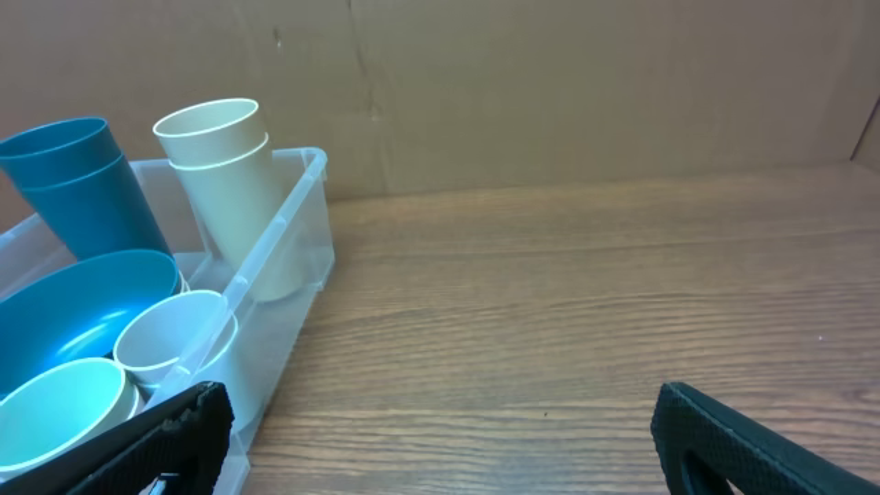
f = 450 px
<question>Side offset from my fingertips to the dark blue cup at (65, 149)?</question>
<answer>left 321mm</answer>
<question>What is the depth gap between the gripper fingertips and the dark blue cup at (65, 149), along the approach direction only?</question>
<answer>306mm</answer>
